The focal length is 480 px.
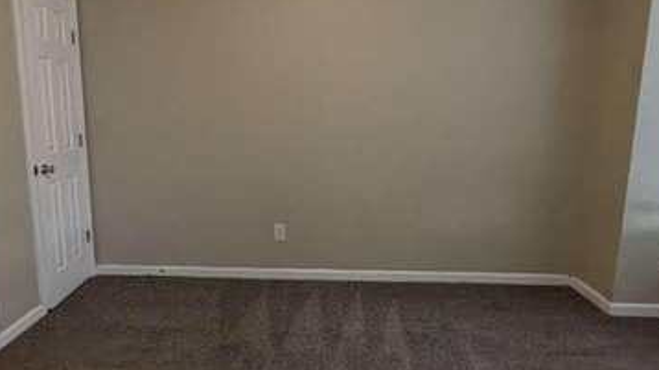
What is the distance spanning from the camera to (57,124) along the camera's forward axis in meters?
3.06

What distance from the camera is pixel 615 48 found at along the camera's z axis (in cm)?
327

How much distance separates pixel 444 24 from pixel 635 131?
1333 mm

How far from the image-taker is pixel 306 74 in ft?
11.3

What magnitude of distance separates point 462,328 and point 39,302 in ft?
8.75

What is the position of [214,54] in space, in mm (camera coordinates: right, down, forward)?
(-850, -947, 3398)

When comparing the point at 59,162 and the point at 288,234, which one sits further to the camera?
the point at 288,234

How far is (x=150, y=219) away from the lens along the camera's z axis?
360cm

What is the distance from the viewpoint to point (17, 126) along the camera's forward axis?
2.63 m

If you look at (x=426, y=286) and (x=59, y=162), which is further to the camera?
(x=426, y=286)

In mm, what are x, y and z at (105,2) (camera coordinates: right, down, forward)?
(-1630, -1320, 3305)

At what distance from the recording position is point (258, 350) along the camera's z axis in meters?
2.64

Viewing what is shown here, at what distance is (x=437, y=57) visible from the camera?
136 inches

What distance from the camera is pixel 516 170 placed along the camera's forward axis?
360cm

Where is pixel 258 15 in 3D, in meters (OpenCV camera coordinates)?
(-0.52, -1.20, 3.37)

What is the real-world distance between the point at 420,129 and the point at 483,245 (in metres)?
0.99

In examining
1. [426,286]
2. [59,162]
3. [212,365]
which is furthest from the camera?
[426,286]

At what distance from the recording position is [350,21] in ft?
11.1

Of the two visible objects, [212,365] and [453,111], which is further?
[453,111]

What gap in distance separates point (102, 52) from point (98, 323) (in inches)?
75.9

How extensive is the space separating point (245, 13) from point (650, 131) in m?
2.65

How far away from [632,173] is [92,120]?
143 inches

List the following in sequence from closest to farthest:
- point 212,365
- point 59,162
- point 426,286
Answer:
point 212,365
point 59,162
point 426,286
